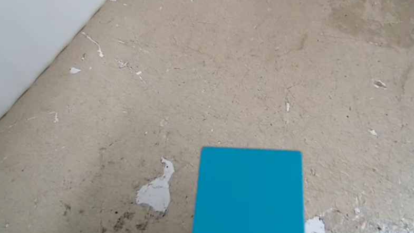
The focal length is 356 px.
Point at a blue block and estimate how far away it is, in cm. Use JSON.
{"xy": [247, 206], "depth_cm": 9.7}
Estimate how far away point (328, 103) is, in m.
0.253
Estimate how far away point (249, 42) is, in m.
0.279
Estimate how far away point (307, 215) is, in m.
0.214
